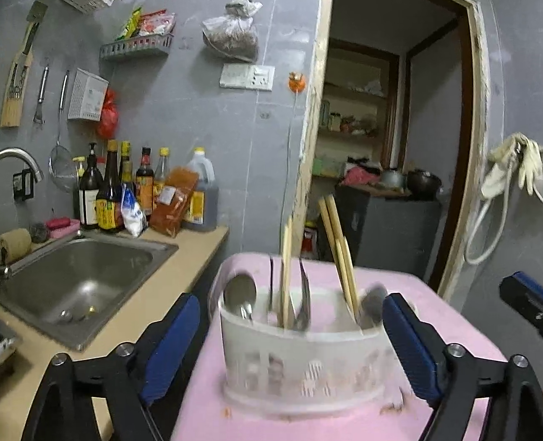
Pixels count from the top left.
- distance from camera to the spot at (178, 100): 76.3 cm
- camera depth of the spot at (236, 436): 18.3 cm
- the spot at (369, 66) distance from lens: 188.1 cm
